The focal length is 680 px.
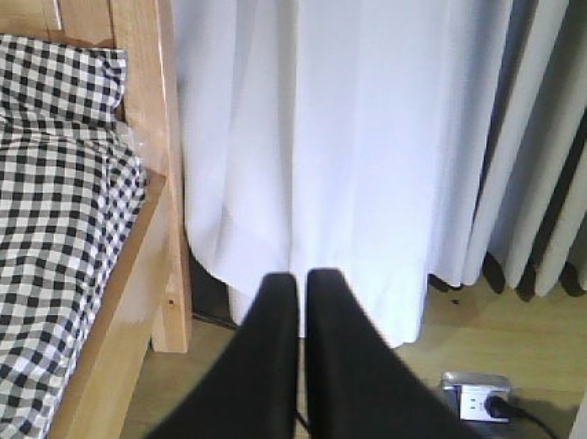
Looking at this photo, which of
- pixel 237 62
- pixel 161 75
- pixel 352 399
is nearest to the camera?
pixel 352 399

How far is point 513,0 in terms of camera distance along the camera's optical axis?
0.978m

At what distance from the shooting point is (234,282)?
1.104 m

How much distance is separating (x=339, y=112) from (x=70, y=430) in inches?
21.52

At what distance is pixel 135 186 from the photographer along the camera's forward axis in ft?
2.923

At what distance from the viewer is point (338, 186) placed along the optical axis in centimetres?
105.6

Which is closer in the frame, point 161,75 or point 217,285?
point 161,75

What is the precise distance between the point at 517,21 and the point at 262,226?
51.1 cm

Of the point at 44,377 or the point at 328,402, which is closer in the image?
the point at 328,402

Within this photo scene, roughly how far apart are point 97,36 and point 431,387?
0.817 meters

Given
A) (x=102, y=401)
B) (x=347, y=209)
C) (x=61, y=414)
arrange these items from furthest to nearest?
(x=347, y=209) > (x=102, y=401) > (x=61, y=414)

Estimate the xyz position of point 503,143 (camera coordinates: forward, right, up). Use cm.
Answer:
(115.3, 35.7, 12.9)

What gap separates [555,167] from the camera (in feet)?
3.901

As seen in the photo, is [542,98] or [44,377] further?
[542,98]

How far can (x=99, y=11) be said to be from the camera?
2.800ft

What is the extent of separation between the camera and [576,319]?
137.1cm

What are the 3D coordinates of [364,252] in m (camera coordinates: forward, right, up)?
(1.132, 0.117, -0.054)

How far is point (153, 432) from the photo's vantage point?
0.245 ft

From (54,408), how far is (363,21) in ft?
2.015

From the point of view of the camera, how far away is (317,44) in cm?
91.5

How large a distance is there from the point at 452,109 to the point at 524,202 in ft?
1.161

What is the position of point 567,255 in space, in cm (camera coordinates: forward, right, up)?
(130.6, 51.6, -6.6)

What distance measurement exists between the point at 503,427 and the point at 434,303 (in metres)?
0.281
